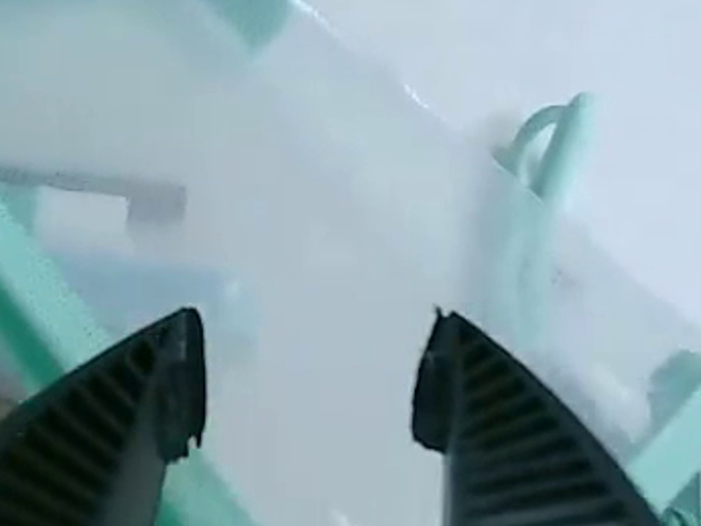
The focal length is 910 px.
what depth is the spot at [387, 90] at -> 28.1 centimeters
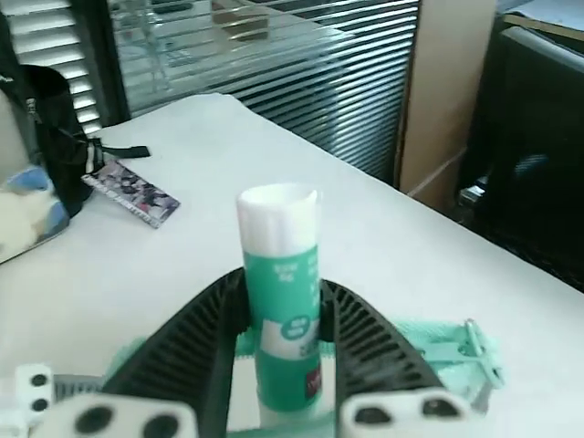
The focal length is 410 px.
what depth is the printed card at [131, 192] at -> 48.0 centimeters
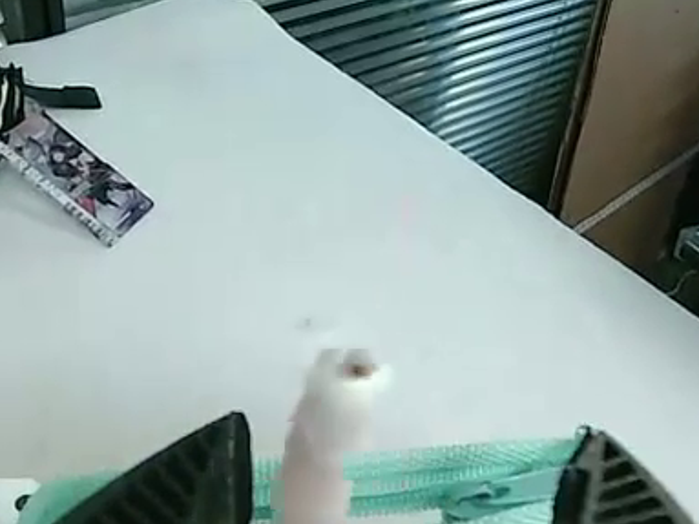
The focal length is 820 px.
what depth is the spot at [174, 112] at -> 62.4 centimeters
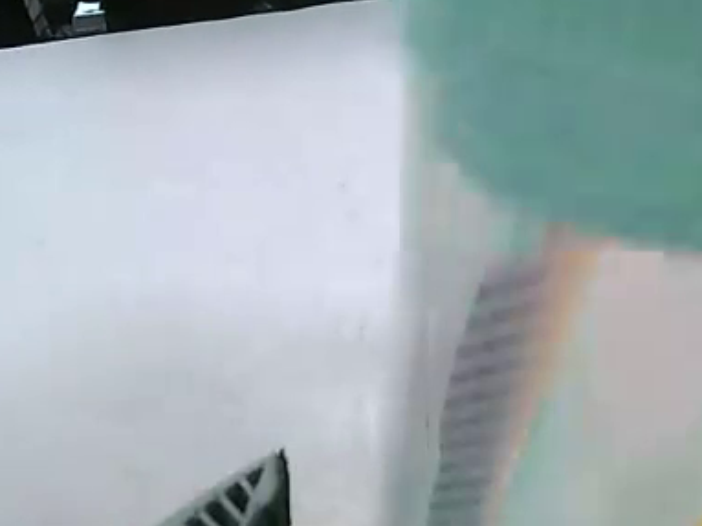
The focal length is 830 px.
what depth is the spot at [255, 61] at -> 45.6 centimeters
